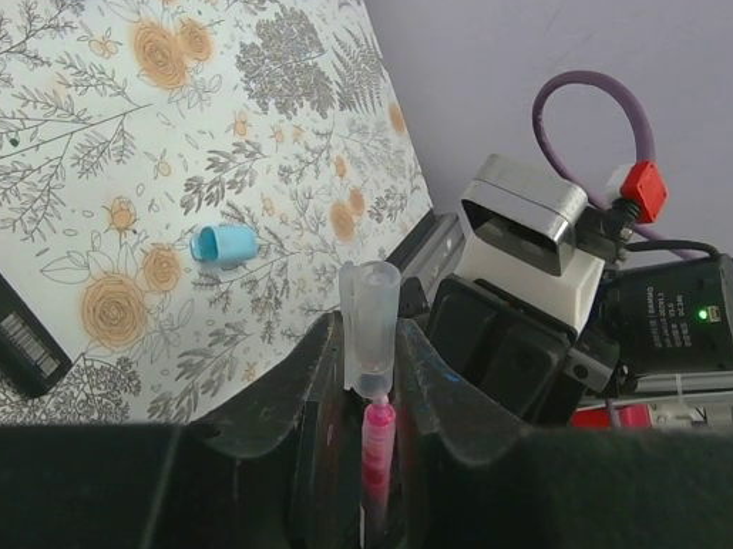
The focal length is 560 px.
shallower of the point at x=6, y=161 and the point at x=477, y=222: the point at x=477, y=222
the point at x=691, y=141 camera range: 63.3 centimetres
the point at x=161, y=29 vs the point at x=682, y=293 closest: the point at x=682, y=293
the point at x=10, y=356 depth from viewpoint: 24.0 centimetres
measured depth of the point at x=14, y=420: 24.9 centimetres
